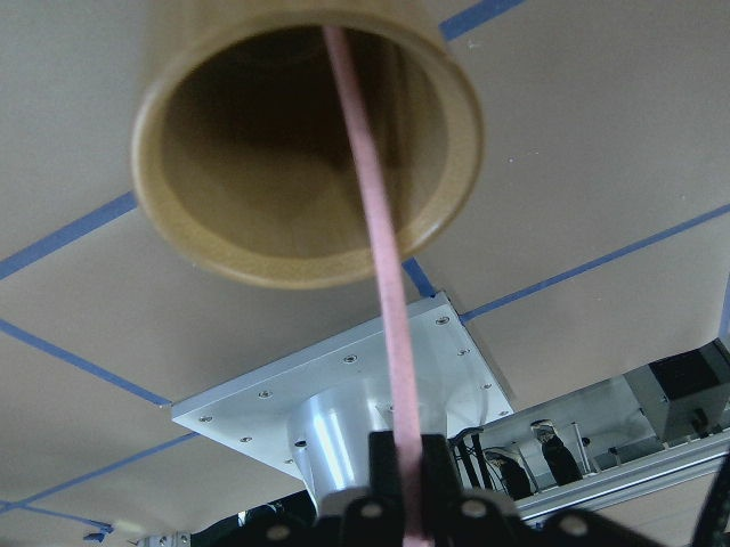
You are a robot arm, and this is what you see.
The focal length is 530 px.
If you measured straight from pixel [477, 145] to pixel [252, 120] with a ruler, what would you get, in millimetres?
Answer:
97 mm
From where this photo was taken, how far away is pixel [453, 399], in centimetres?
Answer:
52.6 cm
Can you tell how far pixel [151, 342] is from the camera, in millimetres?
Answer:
376 mm
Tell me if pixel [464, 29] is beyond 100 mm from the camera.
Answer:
yes
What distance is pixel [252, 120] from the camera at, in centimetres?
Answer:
19.4 cm
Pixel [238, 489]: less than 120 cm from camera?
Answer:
yes
